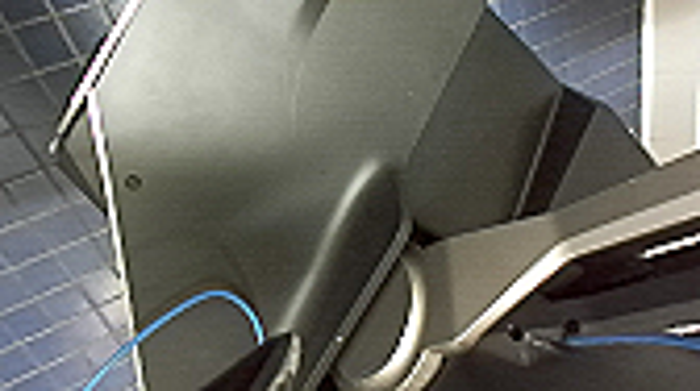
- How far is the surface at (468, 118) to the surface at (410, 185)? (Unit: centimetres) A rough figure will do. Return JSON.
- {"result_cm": 10}
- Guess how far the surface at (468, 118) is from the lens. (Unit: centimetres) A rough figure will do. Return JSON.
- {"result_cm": 39}
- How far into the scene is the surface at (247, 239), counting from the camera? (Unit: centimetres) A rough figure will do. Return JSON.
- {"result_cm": 28}
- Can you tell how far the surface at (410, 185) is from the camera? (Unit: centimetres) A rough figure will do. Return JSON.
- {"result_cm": 37}
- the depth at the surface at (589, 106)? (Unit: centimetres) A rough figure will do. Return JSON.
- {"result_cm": 42}
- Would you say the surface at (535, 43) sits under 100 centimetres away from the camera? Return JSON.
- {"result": true}
